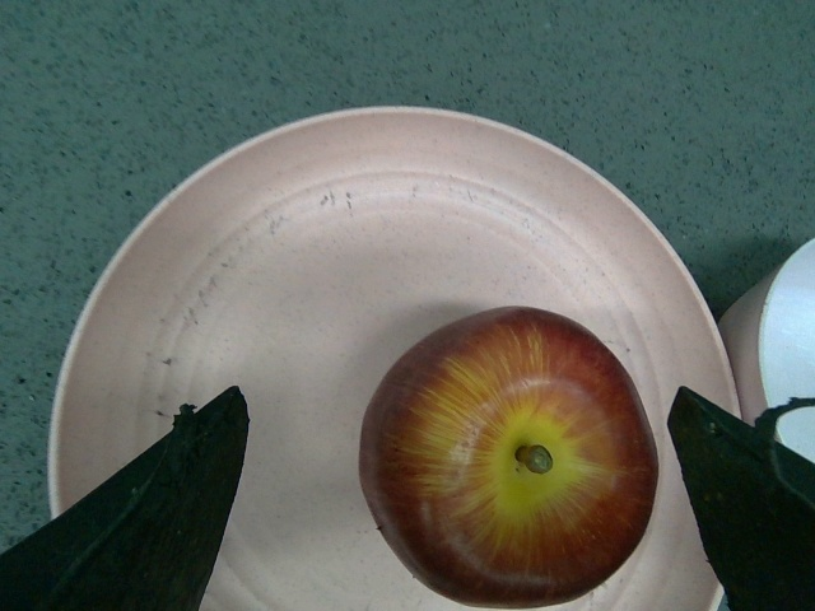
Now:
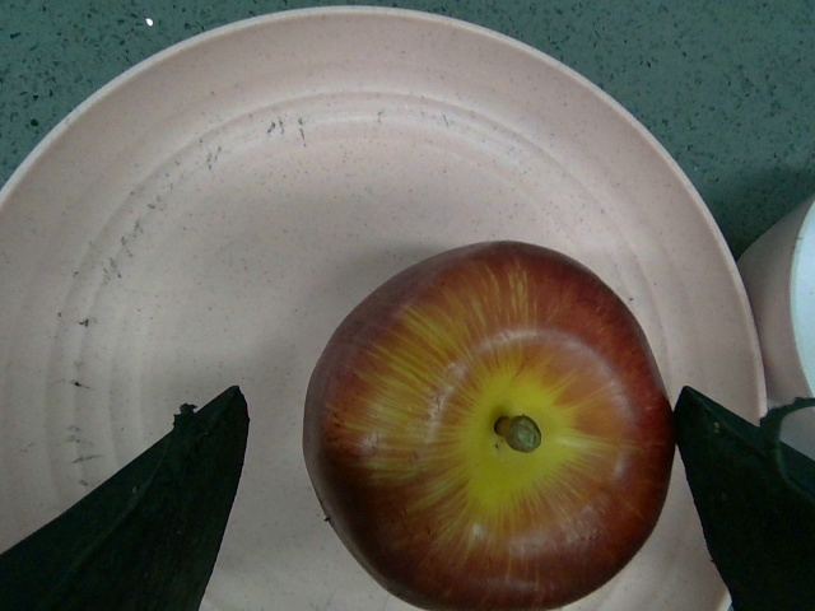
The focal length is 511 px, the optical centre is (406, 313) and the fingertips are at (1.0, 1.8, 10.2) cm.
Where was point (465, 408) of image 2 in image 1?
[494, 438]
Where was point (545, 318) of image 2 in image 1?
[556, 370]
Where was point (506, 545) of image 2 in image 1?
[525, 547]
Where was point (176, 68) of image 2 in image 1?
[253, 154]
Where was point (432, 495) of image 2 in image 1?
[469, 505]
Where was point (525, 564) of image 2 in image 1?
[540, 562]
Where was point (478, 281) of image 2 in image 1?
[504, 341]
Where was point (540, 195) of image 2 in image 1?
[549, 259]
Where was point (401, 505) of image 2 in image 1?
[445, 512]
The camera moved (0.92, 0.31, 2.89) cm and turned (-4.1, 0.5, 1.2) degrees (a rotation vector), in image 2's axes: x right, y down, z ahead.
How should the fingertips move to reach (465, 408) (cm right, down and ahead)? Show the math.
Match in image 1: (494, 438)
Lens distortion: small
Corrected for the turn = (494, 438) rotated by (4.1, -0.5, -1.2) degrees = (490, 398)
Disparity in x = 490 − 465 = 25 px
Pixels from centre = 490 − 406 = 84 px
Depth = (focal length × move right − pixels from centre × move ahead) / disparity = (511 × 0.92 − 84 × 2.89) / 25 = (470.12 − 242.76) / 25 = 227.36 / 25 = 9.1 cm
Right of the camera = (x − centre x) × depth / focal length = (465 − 406) × 9.1 / 511 = 1.1 cm
Down from the camera = (y − centre y) × depth / focal length = (408 − 313) × 9.1 / 511 = 1.7 cm
From the fingertips = (right, down, depth) − fingertips = (1.1, 1.7, 9.1) − (1.0, 1.8, 10.2) = (0.1, -0.1, -1.1) cm
Would closing now pinch that exact spot? yes
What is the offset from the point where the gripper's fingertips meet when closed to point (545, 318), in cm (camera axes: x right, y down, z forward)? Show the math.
Match in image 1: (556, 370)
Lens distortion: small
Corrected for the turn = (556, 370) rotated by (4.1, -0.5, -1.2) degrees = (551, 330)
Disparity in y = 330 − 318 = 12 px
Pixels from centre = 330 − 313 = 17 px
Depth = (focal length × move down − pixels from centre × move ahead) / disparity = (511 × 0.31 − 17 × 2.89) / 12 = (158.41 − 49.13) / 12 = 109.28 / 12 = 9.1 cm
Right of the camera = (x − centre x) × depth / focal length = (545 − 406) × 9.1 / 511 = 2.5 cm
Down from the camera = (y − centre y) × depth / focal length = (318 − 313) × 9.1 / 511 = 0.1 cm
From the fingertips = (right, down, depth) − fingertips = (2.5, 0.1, 9.1) − (1.0, 1.8, 10.2) = (1.5, -1.7, -1.1) cm
Would closing now pinch that exact spot? no
